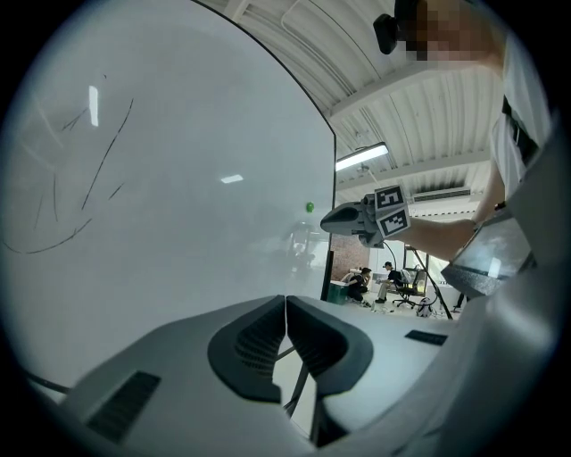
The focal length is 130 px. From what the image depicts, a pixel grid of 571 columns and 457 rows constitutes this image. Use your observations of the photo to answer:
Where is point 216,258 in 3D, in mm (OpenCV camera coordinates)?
(-104, 47, 188)

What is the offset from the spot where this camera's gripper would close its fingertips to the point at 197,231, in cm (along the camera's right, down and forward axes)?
(-13.0, -4.7, 5.8)

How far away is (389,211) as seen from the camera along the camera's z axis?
8.23 inches

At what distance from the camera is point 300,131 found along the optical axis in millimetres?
353

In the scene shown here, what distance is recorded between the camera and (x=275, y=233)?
0.927 feet

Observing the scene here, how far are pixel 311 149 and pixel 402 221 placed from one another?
34.0 cm

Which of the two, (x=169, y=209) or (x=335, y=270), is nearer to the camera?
(x=169, y=209)

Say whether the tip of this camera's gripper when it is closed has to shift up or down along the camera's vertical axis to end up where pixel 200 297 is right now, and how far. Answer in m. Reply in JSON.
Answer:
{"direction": "down", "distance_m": 0.051}

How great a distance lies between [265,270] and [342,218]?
22.7cm

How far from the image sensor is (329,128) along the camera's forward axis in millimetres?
542

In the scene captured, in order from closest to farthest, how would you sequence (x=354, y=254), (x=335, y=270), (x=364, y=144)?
(x=364, y=144) < (x=335, y=270) < (x=354, y=254)

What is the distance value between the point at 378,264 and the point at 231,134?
527.4 cm

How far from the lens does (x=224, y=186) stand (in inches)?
7.74

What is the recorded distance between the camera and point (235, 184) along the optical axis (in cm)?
21.2

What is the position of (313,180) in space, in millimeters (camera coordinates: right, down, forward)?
(89, -147, 405)

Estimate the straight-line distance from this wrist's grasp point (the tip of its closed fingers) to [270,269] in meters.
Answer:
0.171

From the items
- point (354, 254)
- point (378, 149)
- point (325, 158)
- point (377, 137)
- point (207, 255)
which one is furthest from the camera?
point (354, 254)

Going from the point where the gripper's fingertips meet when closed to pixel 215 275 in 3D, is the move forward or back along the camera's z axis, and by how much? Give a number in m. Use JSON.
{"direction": "forward", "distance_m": 0.076}

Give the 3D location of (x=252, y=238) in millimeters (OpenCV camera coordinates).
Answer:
(-60, 21, 238)

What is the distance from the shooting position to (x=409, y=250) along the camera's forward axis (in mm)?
3631

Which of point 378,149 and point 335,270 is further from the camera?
point 335,270

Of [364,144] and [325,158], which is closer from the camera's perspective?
[325,158]

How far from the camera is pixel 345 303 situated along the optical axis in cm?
280.0

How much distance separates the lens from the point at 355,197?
350.4 centimetres

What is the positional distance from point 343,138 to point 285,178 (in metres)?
2.103

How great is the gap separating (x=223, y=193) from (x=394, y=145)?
2.607 metres

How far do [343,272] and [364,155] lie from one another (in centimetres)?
316.9
